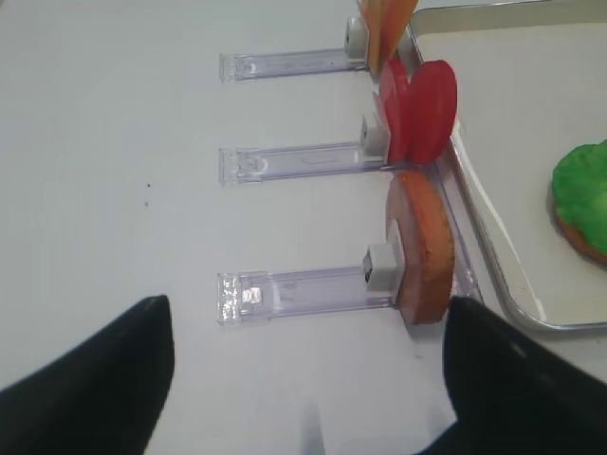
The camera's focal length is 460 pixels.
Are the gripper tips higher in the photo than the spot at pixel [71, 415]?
Yes.
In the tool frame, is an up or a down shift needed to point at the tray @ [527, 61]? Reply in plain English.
Go up.
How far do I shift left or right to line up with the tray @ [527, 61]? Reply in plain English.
Best guess: 8.4 inches right.
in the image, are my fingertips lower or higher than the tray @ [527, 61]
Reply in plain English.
In the image, the fingertips appear lower than the tray @ [527, 61].
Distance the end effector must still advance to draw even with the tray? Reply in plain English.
That'd be 14.0 inches.
